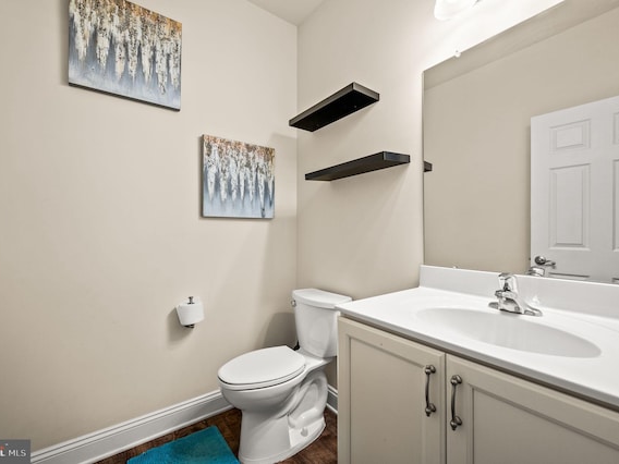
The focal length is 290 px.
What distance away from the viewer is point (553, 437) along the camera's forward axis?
0.59 m

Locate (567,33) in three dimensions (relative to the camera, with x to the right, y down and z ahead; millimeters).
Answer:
(858, -663, 983)

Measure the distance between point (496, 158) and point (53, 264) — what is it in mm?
1983

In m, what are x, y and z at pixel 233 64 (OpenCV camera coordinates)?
(-0.49, -1.08, 1.85)

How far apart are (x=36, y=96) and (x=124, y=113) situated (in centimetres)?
34

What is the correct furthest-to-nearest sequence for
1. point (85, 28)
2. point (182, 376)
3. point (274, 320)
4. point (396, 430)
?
point (274, 320)
point (182, 376)
point (85, 28)
point (396, 430)

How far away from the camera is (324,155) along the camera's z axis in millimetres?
1914

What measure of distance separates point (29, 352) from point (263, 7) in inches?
92.9

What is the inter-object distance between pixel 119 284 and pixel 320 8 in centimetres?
211

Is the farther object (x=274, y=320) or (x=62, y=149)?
(x=274, y=320)

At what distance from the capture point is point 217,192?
1760mm

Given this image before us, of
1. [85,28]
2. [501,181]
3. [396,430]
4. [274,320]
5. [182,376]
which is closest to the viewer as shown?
[396,430]

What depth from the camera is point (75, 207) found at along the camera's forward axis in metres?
1.36

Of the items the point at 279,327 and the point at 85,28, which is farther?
the point at 279,327

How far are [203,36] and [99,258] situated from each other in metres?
1.41

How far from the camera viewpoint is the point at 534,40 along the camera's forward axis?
105cm

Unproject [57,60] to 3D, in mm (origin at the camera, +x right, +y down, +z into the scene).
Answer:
(-1170, -794, 1314)

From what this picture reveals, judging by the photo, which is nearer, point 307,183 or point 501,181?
point 501,181

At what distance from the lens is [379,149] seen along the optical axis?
1573 mm

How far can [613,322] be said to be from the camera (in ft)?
2.85

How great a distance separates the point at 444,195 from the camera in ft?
4.34

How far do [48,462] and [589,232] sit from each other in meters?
2.36

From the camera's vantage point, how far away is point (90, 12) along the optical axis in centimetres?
136
